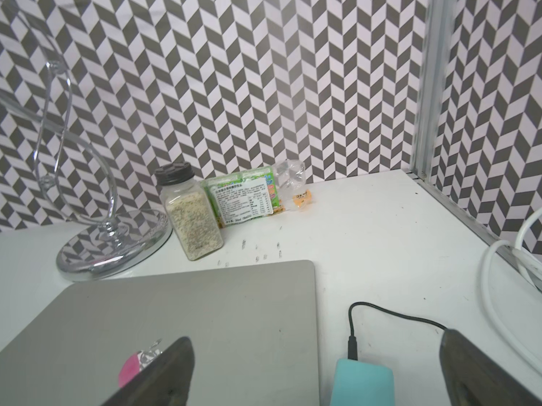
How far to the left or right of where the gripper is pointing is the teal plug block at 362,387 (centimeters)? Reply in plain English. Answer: The horizontal offset in the image from the tool tip to the teal plug block at 362,387 is 4.5 cm right.
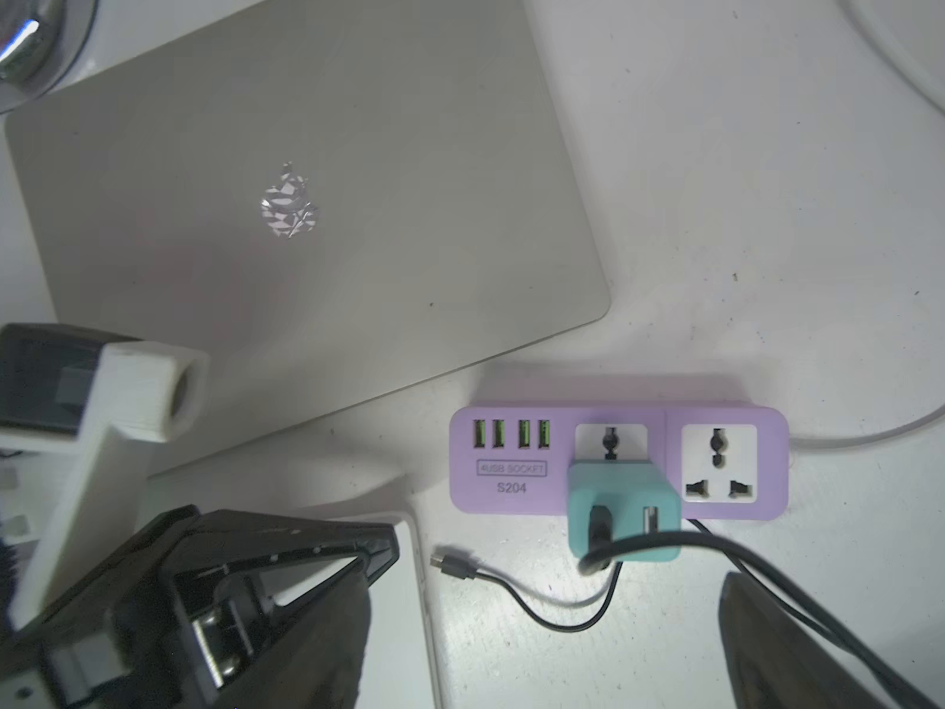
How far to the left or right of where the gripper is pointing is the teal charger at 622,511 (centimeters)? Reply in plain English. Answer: The horizontal offset in the image from the tool tip to the teal charger at 622,511 is 3.7 cm right.
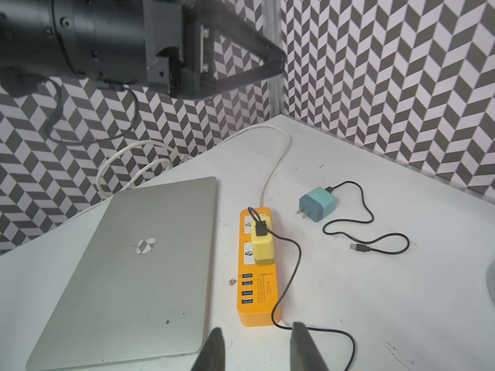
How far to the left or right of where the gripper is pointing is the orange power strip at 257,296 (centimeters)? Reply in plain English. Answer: The horizontal offset in the image from the tool tip to the orange power strip at 257,296 is 2.7 cm right.
